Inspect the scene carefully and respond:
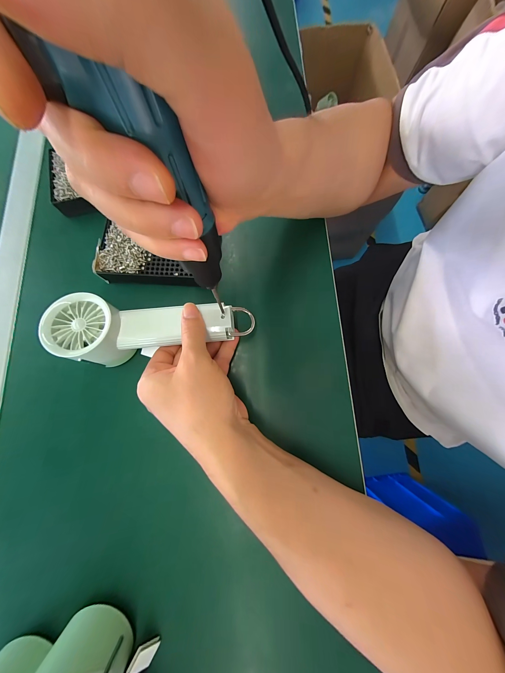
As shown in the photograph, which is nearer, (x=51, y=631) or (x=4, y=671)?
(x=4, y=671)

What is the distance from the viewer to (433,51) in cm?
110.1

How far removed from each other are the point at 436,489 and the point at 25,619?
1.089 meters

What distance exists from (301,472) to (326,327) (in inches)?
6.54

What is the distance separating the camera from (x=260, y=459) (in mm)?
167

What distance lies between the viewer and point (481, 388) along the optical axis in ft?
0.711

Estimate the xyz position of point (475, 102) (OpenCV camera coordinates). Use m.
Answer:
(0.171, -0.180, 0.167)

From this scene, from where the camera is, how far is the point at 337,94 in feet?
3.136

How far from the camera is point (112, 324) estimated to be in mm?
214

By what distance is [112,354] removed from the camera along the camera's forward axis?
22.6cm

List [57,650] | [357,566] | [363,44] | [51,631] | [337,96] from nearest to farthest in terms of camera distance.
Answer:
1. [357,566]
2. [57,650]
3. [51,631]
4. [363,44]
5. [337,96]

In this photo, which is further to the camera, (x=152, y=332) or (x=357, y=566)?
(x=152, y=332)

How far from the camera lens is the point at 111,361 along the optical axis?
0.760ft

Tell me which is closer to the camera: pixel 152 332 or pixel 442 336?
pixel 152 332

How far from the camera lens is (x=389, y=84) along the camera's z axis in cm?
93.2

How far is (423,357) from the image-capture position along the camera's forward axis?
0.892 ft

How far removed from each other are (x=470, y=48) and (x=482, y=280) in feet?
0.595

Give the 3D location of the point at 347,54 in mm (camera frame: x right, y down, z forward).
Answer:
(375, -1114, 857)

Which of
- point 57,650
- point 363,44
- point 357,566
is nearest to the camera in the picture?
point 357,566

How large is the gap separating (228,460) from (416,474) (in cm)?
109.5

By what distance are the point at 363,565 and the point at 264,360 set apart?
187 millimetres

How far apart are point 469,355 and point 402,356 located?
0.231ft

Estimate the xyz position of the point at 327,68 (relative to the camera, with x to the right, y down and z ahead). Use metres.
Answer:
(0.302, -1.083, 0.877)
